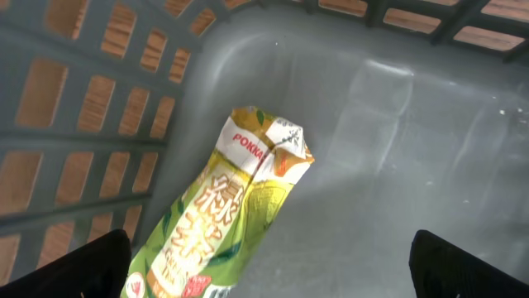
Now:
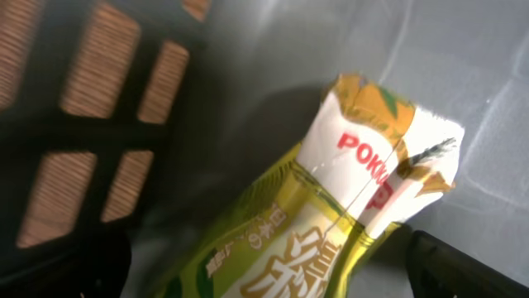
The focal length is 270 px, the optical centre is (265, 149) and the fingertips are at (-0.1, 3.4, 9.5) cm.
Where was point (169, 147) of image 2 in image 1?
[165, 149]
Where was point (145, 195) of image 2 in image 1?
[154, 177]
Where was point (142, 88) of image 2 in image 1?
[151, 119]
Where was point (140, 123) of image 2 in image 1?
[150, 138]
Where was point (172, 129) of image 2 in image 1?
[167, 140]
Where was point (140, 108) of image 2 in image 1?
[150, 130]
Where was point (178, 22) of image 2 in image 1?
[168, 86]
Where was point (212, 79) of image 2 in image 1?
[189, 112]
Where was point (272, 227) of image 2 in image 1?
[205, 173]
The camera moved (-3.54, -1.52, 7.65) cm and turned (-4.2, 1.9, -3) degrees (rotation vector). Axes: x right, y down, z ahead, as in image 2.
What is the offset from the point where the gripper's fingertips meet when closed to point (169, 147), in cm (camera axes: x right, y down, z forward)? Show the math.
Same point in image 1: (165, 149)
Lens distortion: small, but the parallax is too slight for a reliable depth
Estimated depth ≈ 10.2 cm
Right of the camera = (x − centre x) × depth / focal length = (169 − 265) × 10.2 / 270 = -3.6 cm
Down from the camera = (y − centre y) × depth / focal length = (147 − 149) × 10.2 / 270 = -0.1 cm
From the fingertips = (right, down, depth) − fingertips = (-3.6, -0.1, 10.2) − (-0.1, 3.4, 9.5) = (-3.5, -3.5, 0.7) cm
Between the fingers? no
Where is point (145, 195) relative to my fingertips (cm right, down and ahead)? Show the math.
Same point in image 1: (154, 177)
Lens distortion: small
With the camera's turn undone = (154, 177) rotated by (4.2, -1.9, 3) degrees = (143, 151)
Disparity in y = 151 − 195 = -44 px
Pixels from centre = 151 − 149 = 2 px
Depth = (focal length × move down − pixels from centre × move ahead) / disparity = (270 × (-1.52) − 2 × 7.65) / (-44) = (-410.4 − 15.3) / (-44) = -425.7 / (-44) = 9.7 cm
Right of the camera = (x − centre x) × depth / focal length = (145 − 265) × 9.7 / 270 = -4.3 cm
Down from the camera = (y − centre y) × depth / focal length = (195 − 149) × 9.7 / 270 = 1.7 cm
From the fingertips = (right, down, depth) − fingertips = (-4.3, 1.7, 9.7) − (-0.1, 3.4, 9.5) = (-4.2, -1.7, 0.2) cm
Between the fingers? maybe
